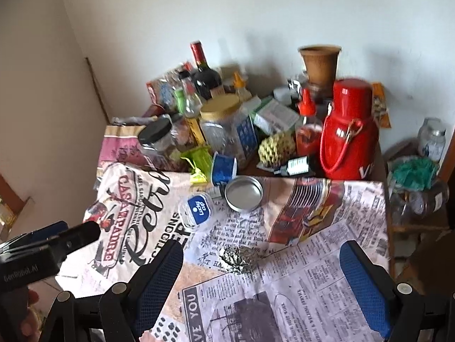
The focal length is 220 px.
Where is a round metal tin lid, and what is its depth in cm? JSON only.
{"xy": [244, 193], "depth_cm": 43.1}
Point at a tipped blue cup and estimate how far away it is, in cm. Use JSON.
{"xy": [224, 168], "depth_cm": 43.9}
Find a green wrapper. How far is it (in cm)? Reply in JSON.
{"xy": [198, 161], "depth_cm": 46.1}
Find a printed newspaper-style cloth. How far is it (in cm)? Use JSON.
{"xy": [301, 306], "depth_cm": 27.7}
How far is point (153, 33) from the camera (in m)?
0.575
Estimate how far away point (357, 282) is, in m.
0.089
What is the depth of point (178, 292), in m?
0.327
